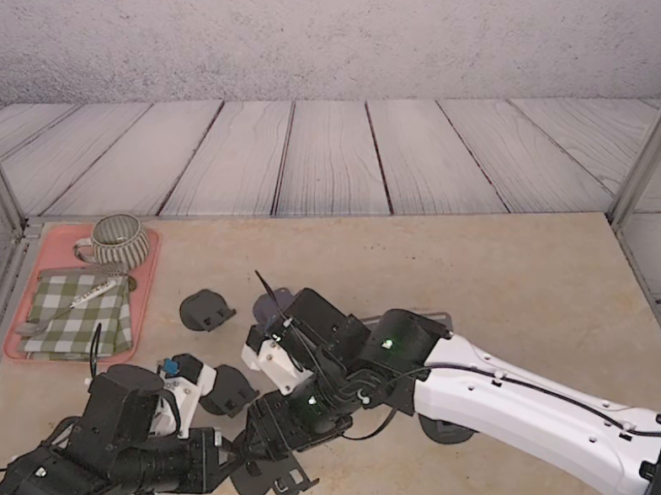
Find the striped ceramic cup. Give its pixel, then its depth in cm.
(113, 243), 109.3 cm
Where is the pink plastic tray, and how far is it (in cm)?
(55, 249), 120.4 cm
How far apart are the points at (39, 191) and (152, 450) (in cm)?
75.1
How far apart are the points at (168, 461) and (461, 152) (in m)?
0.794
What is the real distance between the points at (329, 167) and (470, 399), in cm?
74.2
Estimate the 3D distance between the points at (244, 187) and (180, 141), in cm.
15.5
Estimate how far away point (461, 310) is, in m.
1.098
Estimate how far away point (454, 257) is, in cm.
117.9
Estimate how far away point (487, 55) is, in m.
1.020
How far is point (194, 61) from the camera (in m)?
1.032
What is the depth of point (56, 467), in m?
0.563
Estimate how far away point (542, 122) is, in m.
1.117
